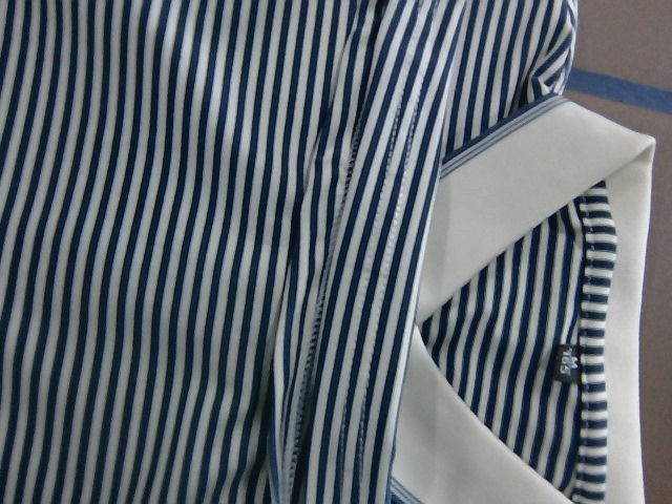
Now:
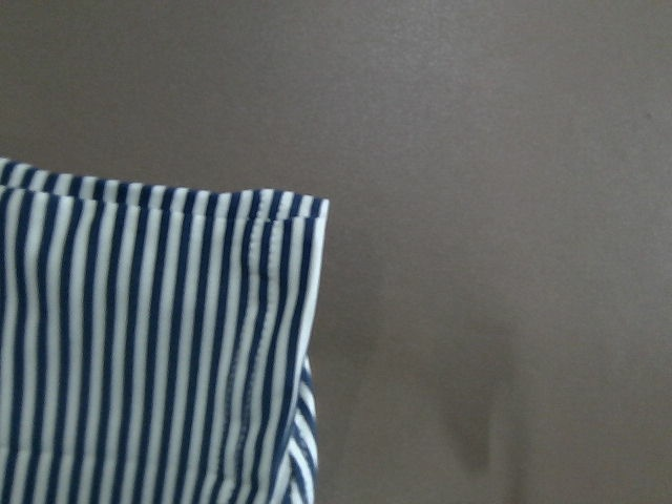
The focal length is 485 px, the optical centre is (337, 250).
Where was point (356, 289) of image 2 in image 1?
out of view
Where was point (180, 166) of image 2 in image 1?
out of view
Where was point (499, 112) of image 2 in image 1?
out of view
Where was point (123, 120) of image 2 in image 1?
out of view
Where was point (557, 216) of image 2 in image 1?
out of view
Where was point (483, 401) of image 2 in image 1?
out of view
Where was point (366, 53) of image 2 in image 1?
out of view
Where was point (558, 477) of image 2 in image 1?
out of view
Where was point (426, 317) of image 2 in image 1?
out of view
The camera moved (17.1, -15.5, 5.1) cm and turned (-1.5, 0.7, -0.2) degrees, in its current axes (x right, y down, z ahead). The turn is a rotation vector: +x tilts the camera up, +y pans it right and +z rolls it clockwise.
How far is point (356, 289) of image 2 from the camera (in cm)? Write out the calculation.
In image 1: out of view, so can't triangulate
Depth by eye ≈ 16.4 cm
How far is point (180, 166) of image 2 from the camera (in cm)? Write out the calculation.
In image 1: out of view, so can't triangulate
Depth by eye ≈ 15.7 cm
